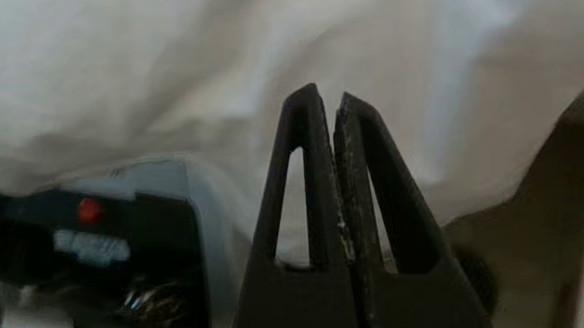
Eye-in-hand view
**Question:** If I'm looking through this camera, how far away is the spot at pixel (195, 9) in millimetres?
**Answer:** 210 mm

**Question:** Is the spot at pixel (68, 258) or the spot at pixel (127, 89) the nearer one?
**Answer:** the spot at pixel (127, 89)

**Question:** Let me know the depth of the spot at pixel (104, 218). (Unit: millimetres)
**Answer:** 619 mm

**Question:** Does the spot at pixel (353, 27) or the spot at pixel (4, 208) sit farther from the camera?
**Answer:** the spot at pixel (4, 208)

